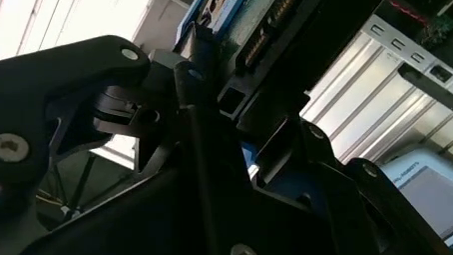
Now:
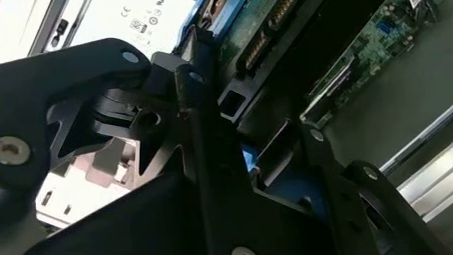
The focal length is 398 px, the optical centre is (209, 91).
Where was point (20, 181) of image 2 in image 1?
on the gripper
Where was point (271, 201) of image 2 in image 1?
on the gripper
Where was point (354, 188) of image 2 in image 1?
on the gripper
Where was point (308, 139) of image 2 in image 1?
on the gripper
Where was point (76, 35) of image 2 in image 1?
out of view
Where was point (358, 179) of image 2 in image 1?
on the gripper
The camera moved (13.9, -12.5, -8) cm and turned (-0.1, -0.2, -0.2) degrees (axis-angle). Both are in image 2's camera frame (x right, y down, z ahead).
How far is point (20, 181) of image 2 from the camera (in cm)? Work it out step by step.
In image 1: it moves with the camera, so can't triangulate
Depth by eye ≈ 6.4 cm
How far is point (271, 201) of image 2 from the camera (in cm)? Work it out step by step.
In image 1: it moves with the camera, so can't triangulate
Depth by eye ≈ 8.6 cm
